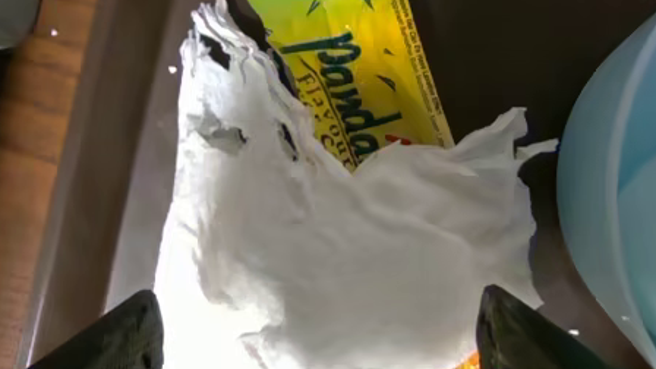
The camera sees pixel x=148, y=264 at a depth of 14.0 cm.
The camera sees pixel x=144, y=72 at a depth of 13.7 cm.
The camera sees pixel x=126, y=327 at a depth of 8.3 cm.
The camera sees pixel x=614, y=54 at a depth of 12.0 cm.
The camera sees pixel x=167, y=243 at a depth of 13.0 cm.
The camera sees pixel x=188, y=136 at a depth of 12.9 cm.
